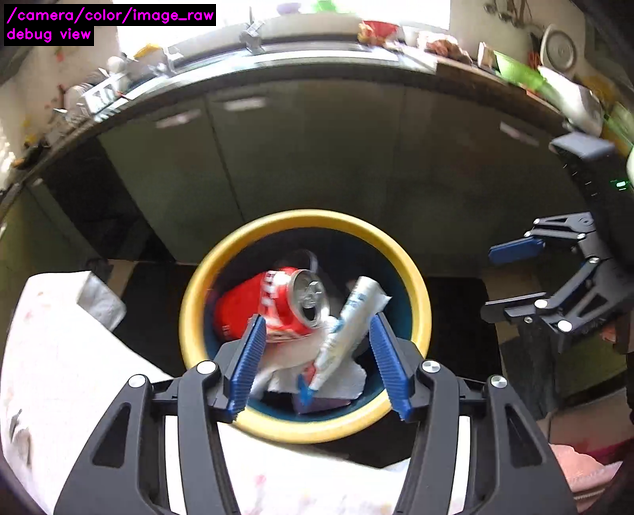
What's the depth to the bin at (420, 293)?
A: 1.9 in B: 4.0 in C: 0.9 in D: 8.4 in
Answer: D: 8.4 in
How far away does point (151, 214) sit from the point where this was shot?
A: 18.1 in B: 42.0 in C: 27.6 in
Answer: C: 27.6 in
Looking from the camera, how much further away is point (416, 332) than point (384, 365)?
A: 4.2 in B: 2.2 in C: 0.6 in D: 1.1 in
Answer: A: 4.2 in
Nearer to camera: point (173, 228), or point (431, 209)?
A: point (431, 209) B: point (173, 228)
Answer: A: point (431, 209)
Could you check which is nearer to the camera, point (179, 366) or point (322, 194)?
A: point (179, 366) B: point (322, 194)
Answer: B: point (322, 194)
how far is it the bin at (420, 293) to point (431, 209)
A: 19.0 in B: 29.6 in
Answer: A: 19.0 in
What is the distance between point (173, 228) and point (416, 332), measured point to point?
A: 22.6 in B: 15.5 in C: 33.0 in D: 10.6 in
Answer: C: 33.0 in
